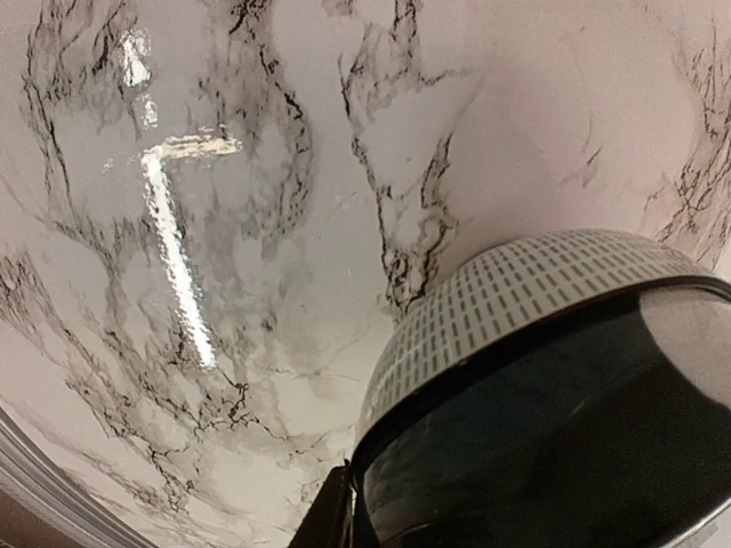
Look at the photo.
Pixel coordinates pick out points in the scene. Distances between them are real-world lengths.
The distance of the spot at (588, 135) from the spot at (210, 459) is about 21.9 centimetres.
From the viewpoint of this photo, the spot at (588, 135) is 9.8 centimetres away.
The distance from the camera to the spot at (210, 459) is 17.7 centimetres.
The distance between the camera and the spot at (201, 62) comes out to 7.6 centimetres.
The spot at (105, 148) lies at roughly 8.3 centimetres from the camera.
